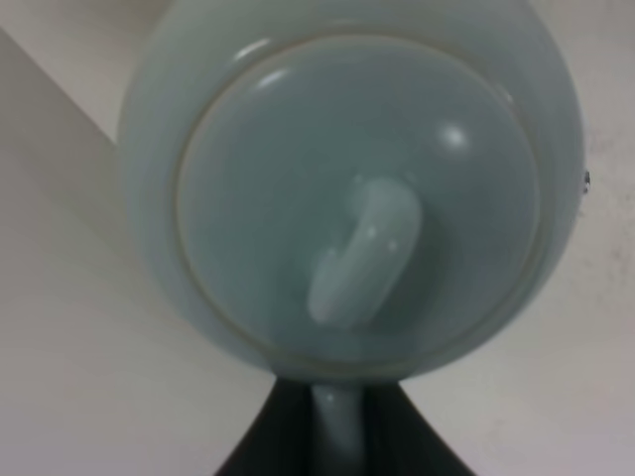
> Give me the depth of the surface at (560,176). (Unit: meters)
roughly 0.215 m
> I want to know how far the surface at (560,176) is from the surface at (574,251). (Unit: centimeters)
roughly 4.9 cm
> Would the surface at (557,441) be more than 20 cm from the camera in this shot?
yep
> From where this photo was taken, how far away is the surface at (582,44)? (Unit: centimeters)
roughly 18.5 cm
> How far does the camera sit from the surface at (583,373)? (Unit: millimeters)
roughly 303 mm
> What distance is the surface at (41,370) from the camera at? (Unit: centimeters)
roughly 31.1 cm
